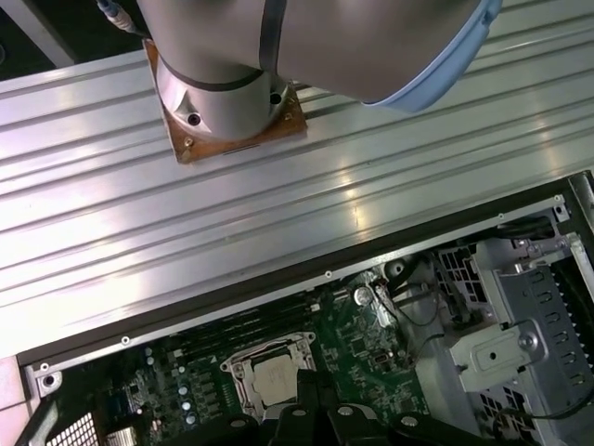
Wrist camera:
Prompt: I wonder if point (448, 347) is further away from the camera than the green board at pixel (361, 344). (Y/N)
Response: N

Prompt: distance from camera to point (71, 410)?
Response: 27.2 cm

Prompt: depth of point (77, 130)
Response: 42.4 cm

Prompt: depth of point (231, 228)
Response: 42.3 cm

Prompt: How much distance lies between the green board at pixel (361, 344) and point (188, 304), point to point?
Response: 22.2 cm

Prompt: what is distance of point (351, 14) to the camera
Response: 22.3 cm

